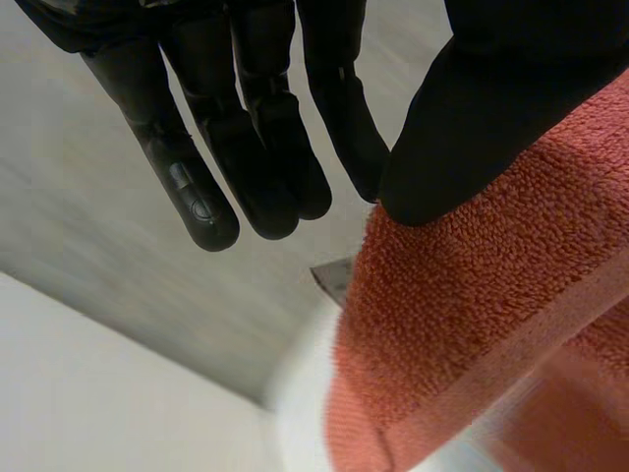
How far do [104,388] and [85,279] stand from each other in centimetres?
16.8

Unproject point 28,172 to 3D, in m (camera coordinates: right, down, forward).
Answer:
(-0.377, -0.088, 0.501)

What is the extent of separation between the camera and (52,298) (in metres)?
0.527

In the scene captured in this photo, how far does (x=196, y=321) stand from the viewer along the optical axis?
0.578 m

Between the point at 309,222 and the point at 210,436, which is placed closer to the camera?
the point at 210,436

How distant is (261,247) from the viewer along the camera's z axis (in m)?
0.582

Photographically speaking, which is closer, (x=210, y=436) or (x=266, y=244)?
(x=210, y=436)

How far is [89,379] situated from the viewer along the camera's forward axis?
442 mm

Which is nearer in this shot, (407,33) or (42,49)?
(42,49)

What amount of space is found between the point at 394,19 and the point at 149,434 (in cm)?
64.1

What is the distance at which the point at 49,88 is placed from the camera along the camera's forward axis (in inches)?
19.38

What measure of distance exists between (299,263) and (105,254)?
27.6 cm

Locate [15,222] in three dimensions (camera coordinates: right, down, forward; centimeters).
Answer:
(-39.8, -2.2, 50.7)

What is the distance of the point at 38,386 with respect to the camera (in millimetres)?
392

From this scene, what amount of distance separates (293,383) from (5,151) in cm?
50.9

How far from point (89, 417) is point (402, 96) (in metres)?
0.581

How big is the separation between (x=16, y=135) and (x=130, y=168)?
0.141 m

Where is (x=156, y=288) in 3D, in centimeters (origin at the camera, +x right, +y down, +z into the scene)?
(-23.1, 7.2, 55.9)

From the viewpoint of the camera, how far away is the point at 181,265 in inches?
22.09

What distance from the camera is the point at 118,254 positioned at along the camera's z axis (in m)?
0.540

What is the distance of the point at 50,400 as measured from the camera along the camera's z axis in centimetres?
38.6
